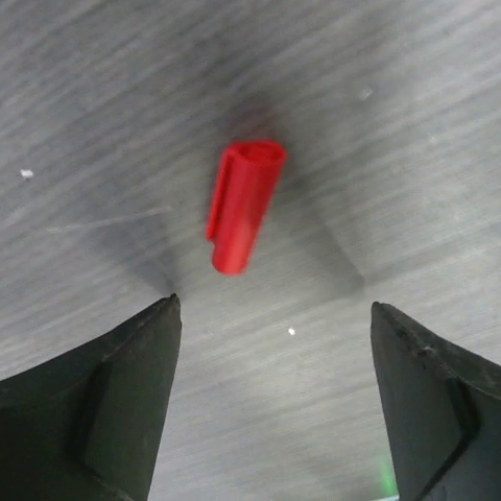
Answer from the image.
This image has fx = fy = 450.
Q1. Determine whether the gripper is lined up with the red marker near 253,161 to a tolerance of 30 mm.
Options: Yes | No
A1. No

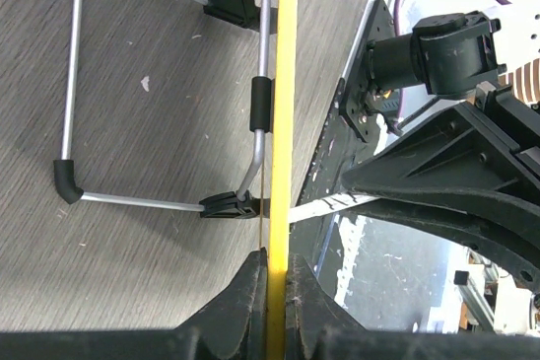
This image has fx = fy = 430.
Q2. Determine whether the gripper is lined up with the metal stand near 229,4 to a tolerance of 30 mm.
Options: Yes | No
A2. No

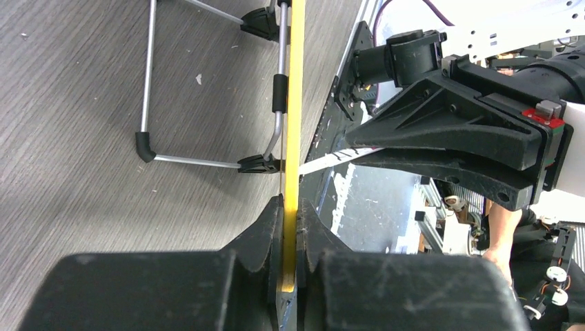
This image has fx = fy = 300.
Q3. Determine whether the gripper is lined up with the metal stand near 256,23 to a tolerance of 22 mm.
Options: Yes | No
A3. No

